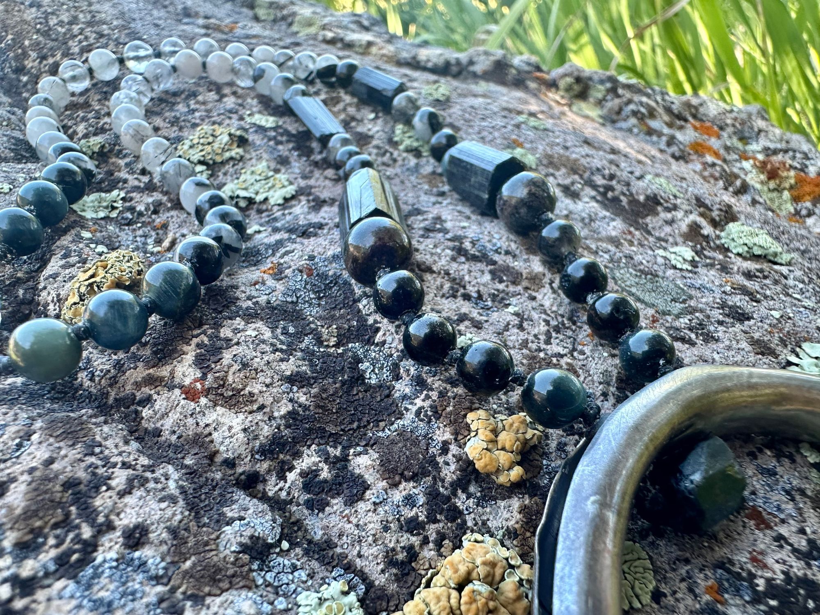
**Question:** In the actual world, the spot at (338, 462) is how far from the pale green lichen patch near (260, 186)? Roughly is fine.
**Answer:** 0.06 m

**Question:** What's the z-distance of the dark green hawk's eye bead near (44, 349) from the camera? Roughly is fine.
**Answer:** 0.10 m

**Question:** How far does the camera sit from the black tourmaline rod bead near (479, 173)? Roughly is fine.
**Answer:** 0.14 m

**Question:** Is it the pale green lichen patch near (260, 186) or the glossy black bead near (375, 248) that's closer to the camera?
**Answer:** The glossy black bead

**Question:** How far is the dark green hawk's eye bead near (44, 349) located from the black tourmaline rod bead near (479, 173)? Roughly is fine.
**Answer:** 0.07 m

